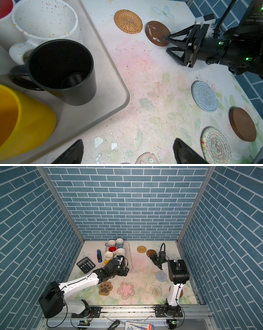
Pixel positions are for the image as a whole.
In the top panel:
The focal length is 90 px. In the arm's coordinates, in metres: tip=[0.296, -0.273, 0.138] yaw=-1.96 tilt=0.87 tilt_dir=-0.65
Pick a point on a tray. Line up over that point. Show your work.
Tray: at (113, 79)
Spot straight below the gripper: (110, 135)
Error right in the picture ≈ 0.001 m
Error up in the picture ≈ 0.128 m
Picture right, in the arm's axes = (cos(yaw), sin(yaw)) = (cos(-1.96), sin(-1.96)) = (-0.379, -0.925)
Picture up, in the arm's axes = (-sin(yaw), cos(yaw)) = (0.925, -0.379)
Move = error right * picture right + error up * picture up = 0.001 * (-0.379, -0.925) + 0.128 * (0.925, -0.379) = (0.118, -0.049) m
Goal = tip + move = (0.296, -0.273) + (0.118, -0.049) = (0.414, -0.322) m
Distance to move = sqrt(0.118^2 + (-0.049)^2) = 0.128 m
Lined up before moving (within 0.02 m)? 0.128 >= 0.02, so no
